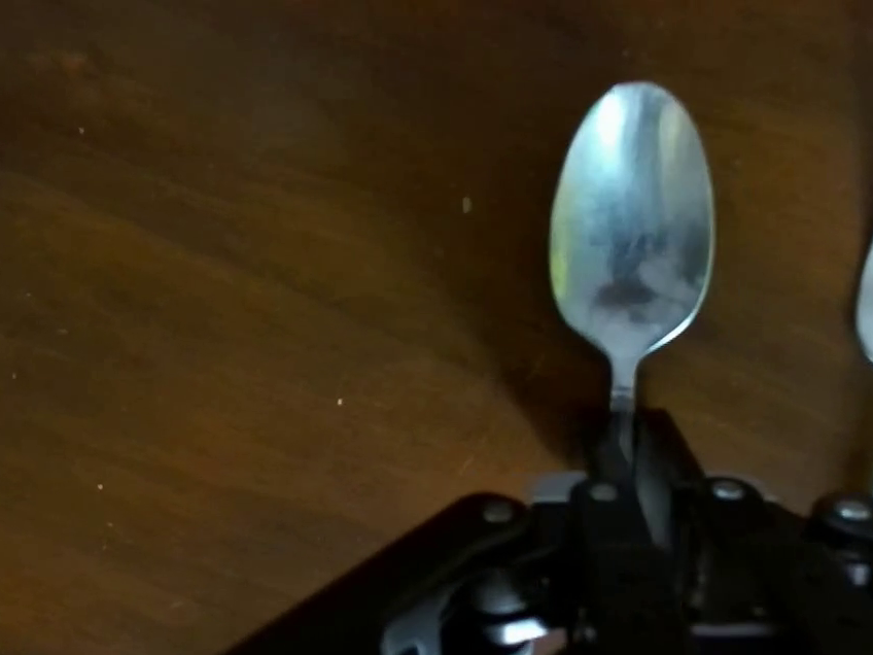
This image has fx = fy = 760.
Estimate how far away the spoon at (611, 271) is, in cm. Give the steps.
Actual size ≈ 3.4 cm
Endpoints: (550, 268), (708, 277)
Size in the image = √((708 - 550)² + (277 - 268)²) = 158 px
Distance = focal length × actual size / size in the image = 760 × 3.4 / 158 = 16.4 cm
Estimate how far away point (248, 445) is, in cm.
18.1
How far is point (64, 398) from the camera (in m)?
0.18
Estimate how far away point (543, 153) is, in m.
0.16
